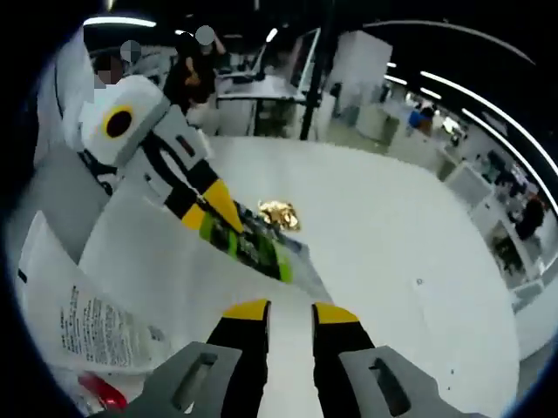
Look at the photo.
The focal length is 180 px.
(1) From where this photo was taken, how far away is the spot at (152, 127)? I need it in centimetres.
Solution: 11.2
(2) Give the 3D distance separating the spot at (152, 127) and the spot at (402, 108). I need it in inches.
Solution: 130.5
